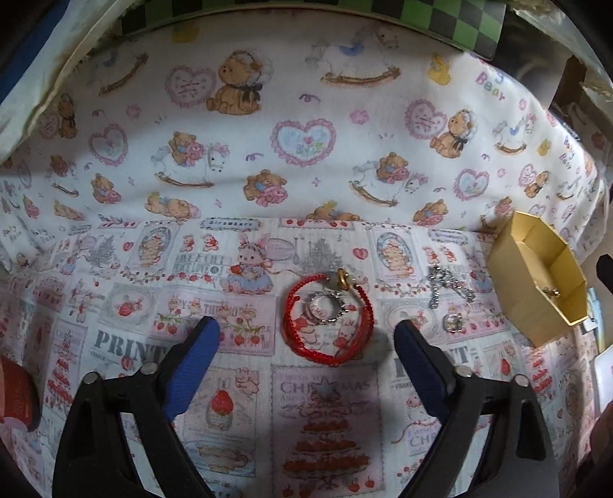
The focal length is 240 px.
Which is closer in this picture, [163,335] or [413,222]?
[163,335]

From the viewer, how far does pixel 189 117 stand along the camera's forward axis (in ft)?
0.33

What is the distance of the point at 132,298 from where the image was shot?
0.12 meters

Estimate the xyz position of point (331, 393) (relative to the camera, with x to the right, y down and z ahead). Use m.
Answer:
(0.012, 0.066, 0.099)

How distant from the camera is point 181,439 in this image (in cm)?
7.3

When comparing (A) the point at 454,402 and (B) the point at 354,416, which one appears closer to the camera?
(A) the point at 454,402

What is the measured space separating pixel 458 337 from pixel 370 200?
0.11 m

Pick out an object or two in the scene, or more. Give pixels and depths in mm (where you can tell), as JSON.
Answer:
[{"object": "printed cloth", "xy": [115, 307], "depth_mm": 109}, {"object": "silver chain", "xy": [446, 285]}, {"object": "gold charm", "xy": [342, 278], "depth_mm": 136}, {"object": "red cord bracelet", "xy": [328, 320]}]

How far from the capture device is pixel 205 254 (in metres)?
0.14

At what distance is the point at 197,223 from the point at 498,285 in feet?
0.79

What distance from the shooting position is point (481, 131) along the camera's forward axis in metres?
0.11

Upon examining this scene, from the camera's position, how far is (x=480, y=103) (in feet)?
0.30

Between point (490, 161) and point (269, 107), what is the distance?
0.518 ft

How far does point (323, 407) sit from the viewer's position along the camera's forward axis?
3.70 inches

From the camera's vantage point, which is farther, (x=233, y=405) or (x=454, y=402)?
(x=233, y=405)

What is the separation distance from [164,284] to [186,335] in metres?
0.04

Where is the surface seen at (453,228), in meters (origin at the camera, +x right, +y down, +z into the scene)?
(0.134, -0.025, 0.182)

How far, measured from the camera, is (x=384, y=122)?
111 mm
